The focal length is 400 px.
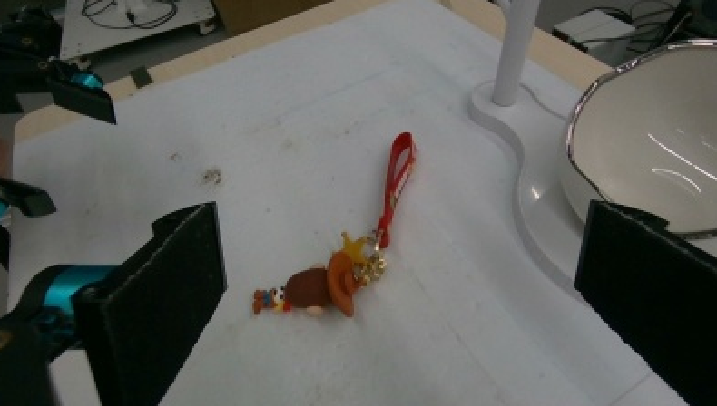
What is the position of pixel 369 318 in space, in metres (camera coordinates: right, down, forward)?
(0.007, 0.074, 0.254)

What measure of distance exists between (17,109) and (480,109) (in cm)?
34.4

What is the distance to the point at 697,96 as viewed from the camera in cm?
24.1

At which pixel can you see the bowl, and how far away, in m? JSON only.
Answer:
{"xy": [663, 149], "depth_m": 0.260}

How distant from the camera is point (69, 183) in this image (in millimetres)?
360

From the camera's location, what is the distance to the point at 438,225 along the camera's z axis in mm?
293

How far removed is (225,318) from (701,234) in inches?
10.59

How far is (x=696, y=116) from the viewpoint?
246 mm

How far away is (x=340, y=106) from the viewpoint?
39.1 centimetres

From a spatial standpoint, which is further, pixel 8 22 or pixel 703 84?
pixel 8 22

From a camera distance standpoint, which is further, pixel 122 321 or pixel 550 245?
pixel 550 245

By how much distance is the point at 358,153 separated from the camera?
0.348m

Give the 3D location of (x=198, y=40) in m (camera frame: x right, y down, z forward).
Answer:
(-0.724, -0.737, 1.777)

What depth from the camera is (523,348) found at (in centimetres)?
23.3

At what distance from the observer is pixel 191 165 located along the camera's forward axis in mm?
359

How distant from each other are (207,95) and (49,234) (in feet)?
0.650

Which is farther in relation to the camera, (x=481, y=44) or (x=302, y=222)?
(x=481, y=44)

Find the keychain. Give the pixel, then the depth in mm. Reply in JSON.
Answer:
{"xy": [331, 285], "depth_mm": 235}

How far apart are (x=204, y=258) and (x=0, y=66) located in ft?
0.871
